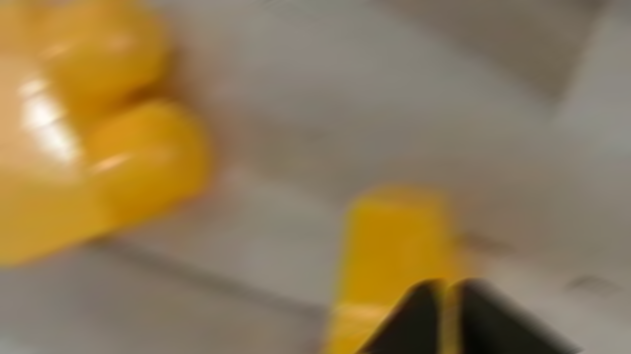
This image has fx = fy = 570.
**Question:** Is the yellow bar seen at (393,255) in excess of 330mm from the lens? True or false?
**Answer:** False.

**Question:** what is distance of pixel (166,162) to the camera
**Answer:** 155mm.

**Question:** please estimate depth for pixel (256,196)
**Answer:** 173mm.

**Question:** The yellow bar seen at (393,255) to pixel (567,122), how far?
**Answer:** 58mm.

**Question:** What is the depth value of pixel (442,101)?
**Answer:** 152mm.

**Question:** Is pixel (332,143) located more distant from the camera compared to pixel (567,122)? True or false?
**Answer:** True.

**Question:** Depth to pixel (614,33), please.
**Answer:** 135mm.

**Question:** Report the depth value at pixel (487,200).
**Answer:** 151mm.

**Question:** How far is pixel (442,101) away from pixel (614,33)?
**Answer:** 47mm.

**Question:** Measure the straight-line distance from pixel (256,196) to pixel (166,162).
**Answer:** 30mm.

